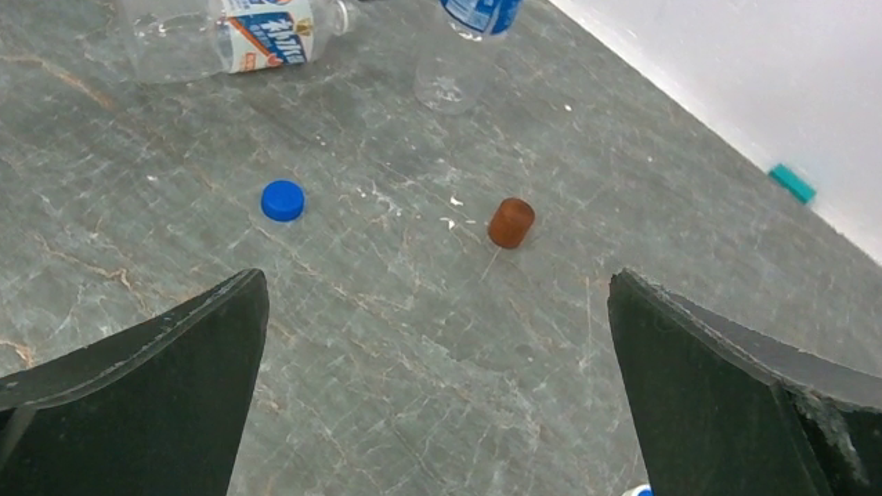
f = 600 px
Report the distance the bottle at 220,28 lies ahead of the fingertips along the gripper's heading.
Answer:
~0.325 meters
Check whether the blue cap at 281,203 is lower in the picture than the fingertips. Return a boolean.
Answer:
false
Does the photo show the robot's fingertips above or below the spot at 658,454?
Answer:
above
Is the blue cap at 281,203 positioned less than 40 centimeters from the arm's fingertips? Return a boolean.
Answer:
true
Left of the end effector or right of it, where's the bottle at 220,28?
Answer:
left
